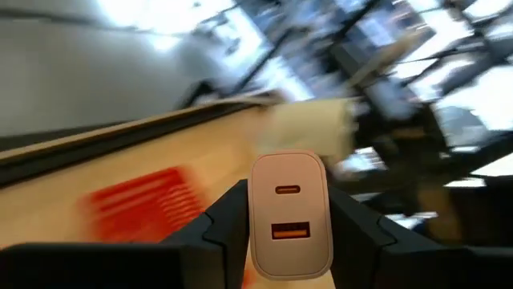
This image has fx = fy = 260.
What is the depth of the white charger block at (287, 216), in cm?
8.7
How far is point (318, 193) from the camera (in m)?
0.09
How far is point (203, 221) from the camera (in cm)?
6.9
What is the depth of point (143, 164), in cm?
33.9
